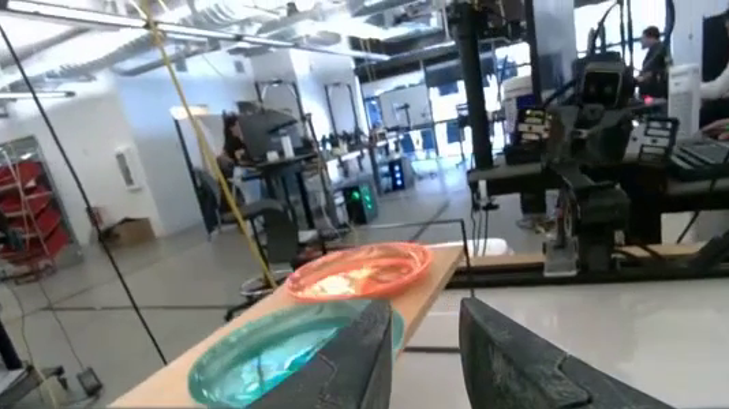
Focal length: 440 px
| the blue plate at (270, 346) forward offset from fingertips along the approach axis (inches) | 8.7 |
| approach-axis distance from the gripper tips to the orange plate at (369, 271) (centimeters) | 36.1 |
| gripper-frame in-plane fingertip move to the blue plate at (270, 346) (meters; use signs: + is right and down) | (-0.106, 0.146) |
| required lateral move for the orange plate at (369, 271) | left |
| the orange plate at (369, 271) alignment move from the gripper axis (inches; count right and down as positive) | (-1.2, 5.4) |
